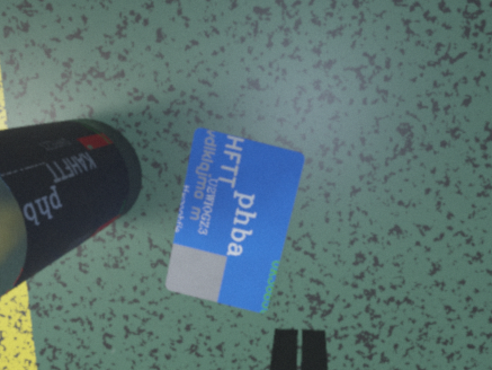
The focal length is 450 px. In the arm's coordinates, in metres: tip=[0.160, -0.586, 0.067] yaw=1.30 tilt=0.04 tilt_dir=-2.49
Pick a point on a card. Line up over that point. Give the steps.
Card: pixel (233, 219)
Spot straight below the gripper: (311, 210)
Error right in the picture ≈ -0.038 m
Error up in the picture ≈ -0.005 m
Picture right, in the arm's axes = (cos(yaw), sin(yaw)) = (cos(1.30), sin(1.30)) = (0.267, 0.964)
Picture up, in the arm's axes = (-sin(yaw), cos(yaw)) = (-0.964, 0.267)
Move = error right × picture right + error up × picture up = -0.038 × (0.267, 0.964) + (-0.005) × (-0.964, 0.267) = (-0.005, -0.038) m
New position = tip + move = (0.160, -0.586) + (-0.005, -0.038) = (0.155, -0.624) m
Distance to move = √((-0.005)² + (-0.038)²) = 0.038 m
Lined up to begin with (within 0.02 m)? 0.038 ≥ 0.02, so no
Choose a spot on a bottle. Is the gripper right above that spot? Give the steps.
Bottle: pixel (26, 204)
Spot straight below the gripper: (311, 210)
Error right in the picture ≈ -0.084 m
Error up in the picture ≈ 0.023 m
Picture right, in the arm's axes = (cos(yaw), sin(yaw)) = (cos(1.30), sin(1.30)) = (0.267, 0.964)
Picture up, in the arm's axes = (-sin(yaw), cos(yaw)) = (-0.964, 0.267)
Move = error right × picture right + error up × picture up = -0.084 × (0.267, 0.964) + 0.023 × (-0.964, 0.267) = (-0.045, -0.075) m
New position = tip + move = (0.160, -0.586) + (-0.045, -0.075) = (0.115, -0.661) m
Distance to move = √((-0.045)² + (-0.075)²) = 0.087 m
Lined up (within 0.02 m)? 0.087 ≥ 0.02, so no
